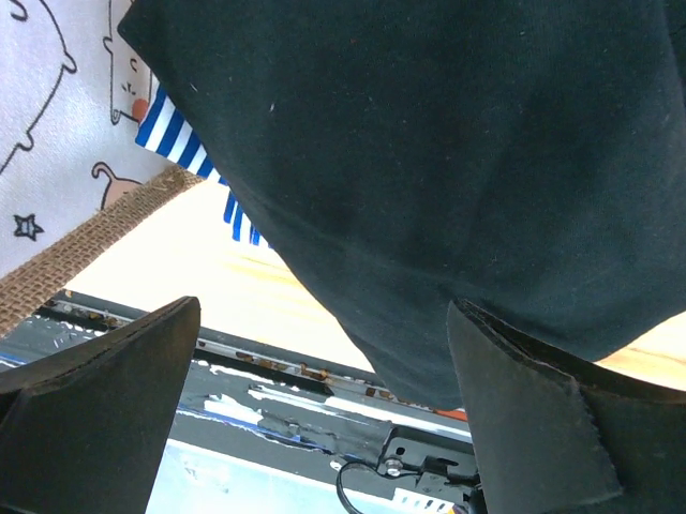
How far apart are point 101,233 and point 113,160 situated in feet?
0.097

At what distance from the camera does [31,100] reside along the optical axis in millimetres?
119

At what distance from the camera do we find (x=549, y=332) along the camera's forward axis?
0.520ft

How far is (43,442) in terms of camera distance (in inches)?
2.87

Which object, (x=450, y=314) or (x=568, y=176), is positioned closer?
(x=568, y=176)

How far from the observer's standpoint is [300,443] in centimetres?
34.3

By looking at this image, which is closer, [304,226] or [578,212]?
[578,212]

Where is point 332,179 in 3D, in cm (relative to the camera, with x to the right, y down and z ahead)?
(-0.2, -2.5, 13.7)

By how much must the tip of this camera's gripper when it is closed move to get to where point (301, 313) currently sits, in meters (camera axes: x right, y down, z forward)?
(-0.018, 0.018, 0.113)

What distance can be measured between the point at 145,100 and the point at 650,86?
174 millimetres

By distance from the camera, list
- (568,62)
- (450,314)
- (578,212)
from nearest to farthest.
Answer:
1. (568,62)
2. (578,212)
3. (450,314)

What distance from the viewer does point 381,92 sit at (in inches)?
4.66

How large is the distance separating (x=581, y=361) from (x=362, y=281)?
0.282 ft

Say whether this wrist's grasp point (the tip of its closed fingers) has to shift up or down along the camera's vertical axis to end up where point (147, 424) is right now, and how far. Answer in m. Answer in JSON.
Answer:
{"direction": "down", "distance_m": 0.026}

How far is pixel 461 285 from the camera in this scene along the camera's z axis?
0.492ft

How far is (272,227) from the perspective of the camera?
16.2 centimetres

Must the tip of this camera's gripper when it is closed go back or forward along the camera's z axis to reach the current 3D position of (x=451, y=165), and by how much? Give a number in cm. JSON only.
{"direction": "back", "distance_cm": 2.2}

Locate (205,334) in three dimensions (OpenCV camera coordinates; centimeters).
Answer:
(-9.6, 5.7, 29.6)

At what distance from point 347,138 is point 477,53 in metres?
0.043

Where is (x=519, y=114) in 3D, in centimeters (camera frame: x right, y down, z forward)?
(5.0, -3.9, 11.4)

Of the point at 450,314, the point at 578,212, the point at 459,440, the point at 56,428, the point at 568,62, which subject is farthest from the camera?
the point at 459,440

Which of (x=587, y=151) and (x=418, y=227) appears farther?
(x=418, y=227)

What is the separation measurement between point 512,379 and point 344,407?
23.3 centimetres

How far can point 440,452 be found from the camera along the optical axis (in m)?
0.305

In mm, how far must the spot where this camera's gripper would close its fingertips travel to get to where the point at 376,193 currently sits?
45

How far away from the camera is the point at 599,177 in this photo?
0.393 ft

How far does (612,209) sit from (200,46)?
13.4cm
